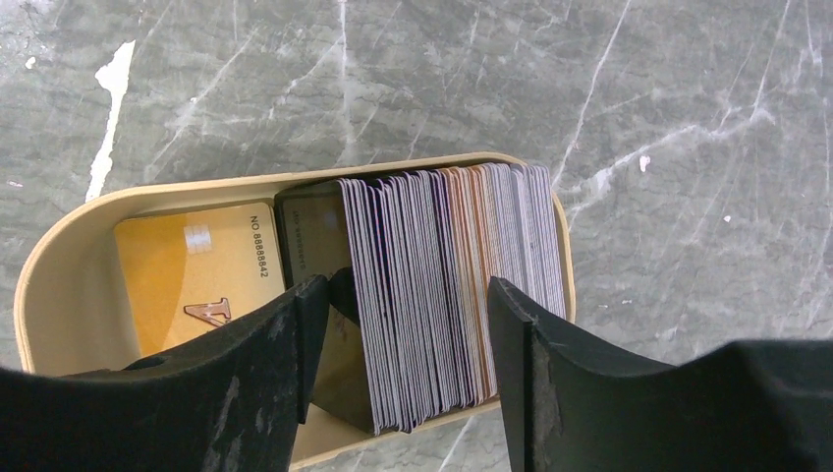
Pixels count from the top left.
Sweeping your eyes across from the right edge, would the gold card at (197,256) be seen before or after the midpoint?
=> After.
Swiping the gold card at (197,256) away from the gripper: left or right, from the camera's view?
=> Left.
